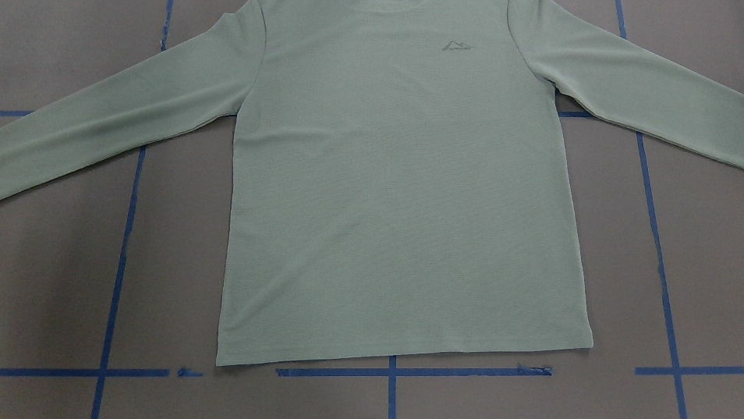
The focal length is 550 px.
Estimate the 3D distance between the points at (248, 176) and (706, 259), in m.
0.71
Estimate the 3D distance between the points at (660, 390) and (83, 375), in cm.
79.7
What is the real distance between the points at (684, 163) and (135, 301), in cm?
86.3
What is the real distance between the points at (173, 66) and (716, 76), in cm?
92.5
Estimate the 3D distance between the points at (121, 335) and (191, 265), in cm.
12.9
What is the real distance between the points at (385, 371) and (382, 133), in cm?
36.3
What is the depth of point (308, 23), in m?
0.96
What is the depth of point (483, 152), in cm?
87.5
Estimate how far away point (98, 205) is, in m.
0.83
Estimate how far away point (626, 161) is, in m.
0.87
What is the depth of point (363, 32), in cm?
94.9
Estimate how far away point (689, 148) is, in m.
0.88
